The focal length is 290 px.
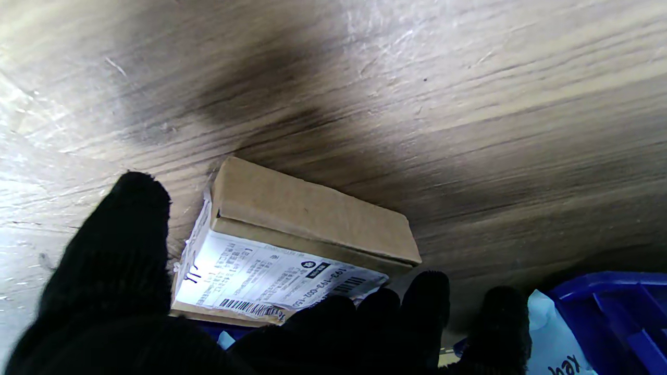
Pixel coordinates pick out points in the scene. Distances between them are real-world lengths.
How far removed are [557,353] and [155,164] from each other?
0.317 metres

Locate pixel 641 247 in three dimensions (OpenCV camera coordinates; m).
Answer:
(0.241, 0.041, 0.209)

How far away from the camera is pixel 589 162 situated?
14.2 centimetres

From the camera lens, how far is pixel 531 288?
25.1cm

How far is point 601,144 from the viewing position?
0.437 feet

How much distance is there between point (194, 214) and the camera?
152 mm

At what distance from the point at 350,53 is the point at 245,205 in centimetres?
6.3

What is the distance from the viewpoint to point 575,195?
16.0cm

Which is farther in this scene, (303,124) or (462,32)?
(303,124)

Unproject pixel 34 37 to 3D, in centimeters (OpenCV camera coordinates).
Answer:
(-9.0, -4.9, 8.8)

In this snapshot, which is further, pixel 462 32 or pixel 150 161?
pixel 150 161

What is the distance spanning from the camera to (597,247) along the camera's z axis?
206 mm

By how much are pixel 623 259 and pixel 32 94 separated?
0.376m

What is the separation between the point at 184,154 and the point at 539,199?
0.619 ft

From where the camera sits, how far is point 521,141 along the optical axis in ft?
0.426

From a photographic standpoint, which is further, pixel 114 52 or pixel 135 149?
pixel 135 149

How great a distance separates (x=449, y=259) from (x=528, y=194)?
2.76 inches

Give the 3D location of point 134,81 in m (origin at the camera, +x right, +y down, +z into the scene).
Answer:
(-0.066, -0.039, 0.100)

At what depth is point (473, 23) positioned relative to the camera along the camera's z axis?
0.092m

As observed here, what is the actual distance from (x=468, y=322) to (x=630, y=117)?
0.242 m

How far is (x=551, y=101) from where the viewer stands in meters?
0.115
